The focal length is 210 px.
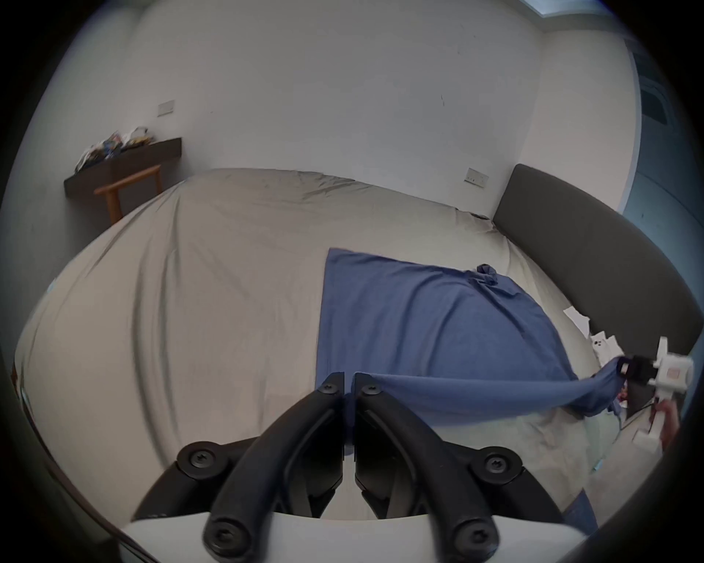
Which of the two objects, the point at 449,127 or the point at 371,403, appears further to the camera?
the point at 449,127

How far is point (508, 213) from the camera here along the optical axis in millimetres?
1079

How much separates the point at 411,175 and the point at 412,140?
0.22m

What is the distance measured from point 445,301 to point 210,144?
1526 mm

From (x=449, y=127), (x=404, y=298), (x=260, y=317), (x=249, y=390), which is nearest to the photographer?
(x=249, y=390)

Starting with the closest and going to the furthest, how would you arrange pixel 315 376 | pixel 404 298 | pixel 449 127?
pixel 315 376
pixel 404 298
pixel 449 127

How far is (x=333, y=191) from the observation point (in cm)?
91.8

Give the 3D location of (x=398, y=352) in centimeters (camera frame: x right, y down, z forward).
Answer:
(7.5, 11.4, 32.4)

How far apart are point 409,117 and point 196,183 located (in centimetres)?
119.6

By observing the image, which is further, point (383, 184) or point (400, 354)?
point (383, 184)

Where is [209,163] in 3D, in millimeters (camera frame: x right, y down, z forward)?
(-936, -780, 1012)

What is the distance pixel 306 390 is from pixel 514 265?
0.92m

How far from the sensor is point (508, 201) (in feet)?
3.53

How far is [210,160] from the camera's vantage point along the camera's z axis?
1.00 metres

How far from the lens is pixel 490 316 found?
1.449ft

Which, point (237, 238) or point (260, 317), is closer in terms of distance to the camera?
point (260, 317)

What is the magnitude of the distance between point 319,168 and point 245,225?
0.78 meters

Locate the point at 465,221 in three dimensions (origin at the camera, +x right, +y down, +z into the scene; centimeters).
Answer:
(65.1, -35.3, 105.4)

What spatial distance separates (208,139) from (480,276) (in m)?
1.61

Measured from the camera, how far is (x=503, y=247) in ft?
2.87

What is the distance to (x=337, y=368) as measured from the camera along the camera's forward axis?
0.28m

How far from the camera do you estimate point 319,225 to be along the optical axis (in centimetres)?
60.4

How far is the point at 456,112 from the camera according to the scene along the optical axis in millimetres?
858
